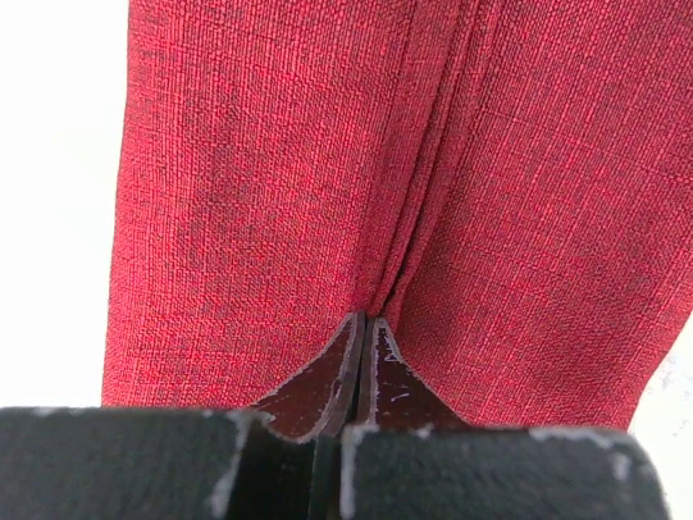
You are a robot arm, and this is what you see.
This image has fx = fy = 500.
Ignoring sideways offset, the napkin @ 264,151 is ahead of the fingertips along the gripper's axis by 24 millimeters.
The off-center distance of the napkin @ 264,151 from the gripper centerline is 27 millimeters to the left.
